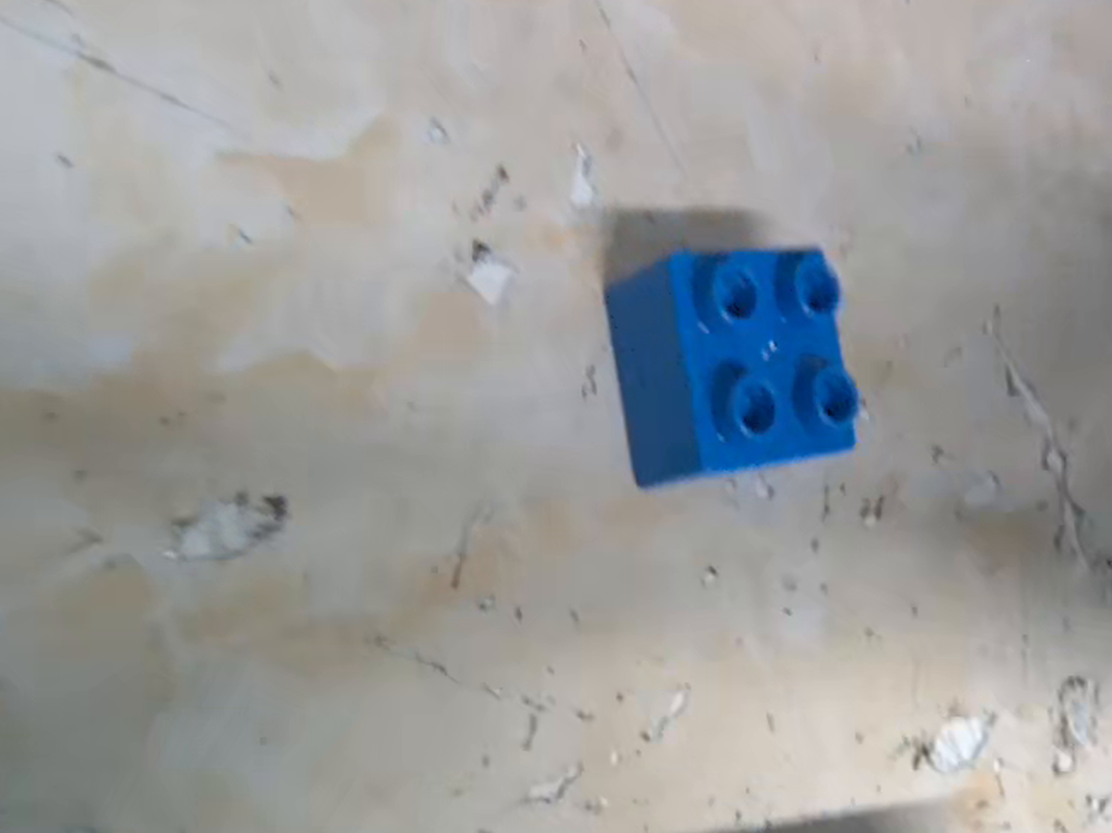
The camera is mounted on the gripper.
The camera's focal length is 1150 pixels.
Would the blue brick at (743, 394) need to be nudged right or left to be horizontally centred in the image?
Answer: Left.
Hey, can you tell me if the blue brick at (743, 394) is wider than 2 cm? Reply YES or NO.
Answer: YES.
